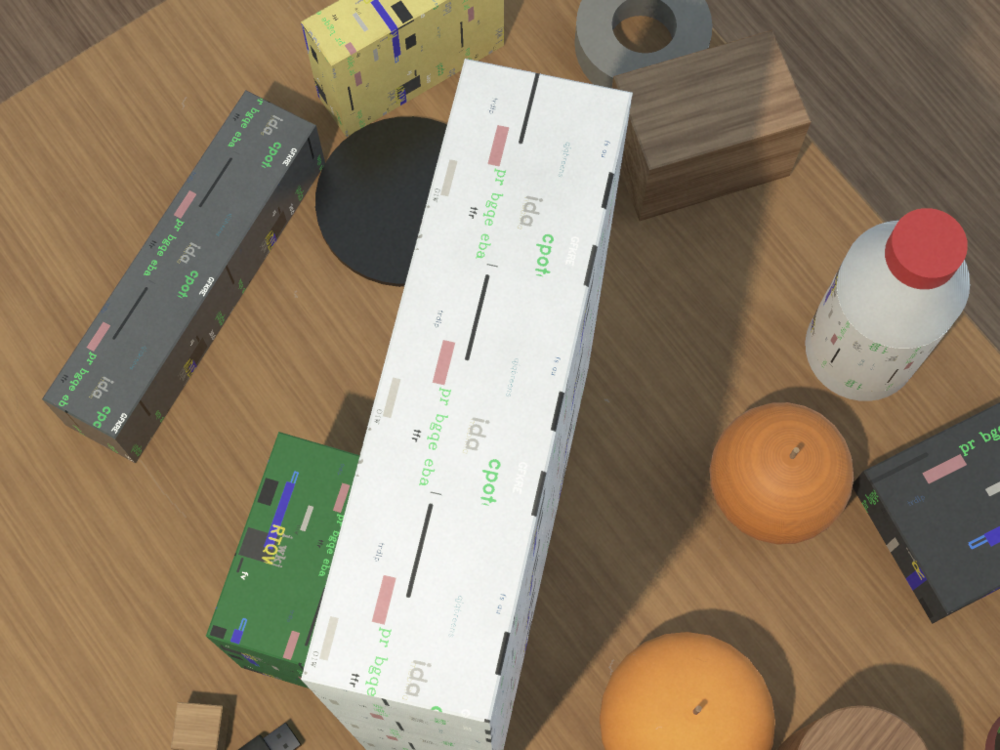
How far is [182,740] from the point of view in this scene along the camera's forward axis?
0.691 metres

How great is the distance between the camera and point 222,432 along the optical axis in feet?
2.472

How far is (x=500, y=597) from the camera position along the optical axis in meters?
0.452

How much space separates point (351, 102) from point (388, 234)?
0.215 feet

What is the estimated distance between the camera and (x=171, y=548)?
73.7cm

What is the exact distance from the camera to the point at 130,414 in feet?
2.335

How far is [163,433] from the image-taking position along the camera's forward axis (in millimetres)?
753

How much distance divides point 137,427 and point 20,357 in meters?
0.081

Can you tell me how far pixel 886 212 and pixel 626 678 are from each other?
43.57 inches

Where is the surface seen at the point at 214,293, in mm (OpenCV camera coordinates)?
(-130, -37, 737)

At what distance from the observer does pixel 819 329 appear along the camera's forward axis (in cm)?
73.2

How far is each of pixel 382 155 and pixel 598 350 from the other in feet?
0.472

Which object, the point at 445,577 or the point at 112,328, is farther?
the point at 112,328

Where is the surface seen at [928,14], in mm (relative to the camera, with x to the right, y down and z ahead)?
(462, -390, 1745)

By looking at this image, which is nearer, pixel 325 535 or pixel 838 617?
pixel 325 535

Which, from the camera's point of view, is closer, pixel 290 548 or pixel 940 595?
pixel 290 548

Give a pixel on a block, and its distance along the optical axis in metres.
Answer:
[710,125], 0.736 metres

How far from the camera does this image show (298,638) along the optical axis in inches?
24.83
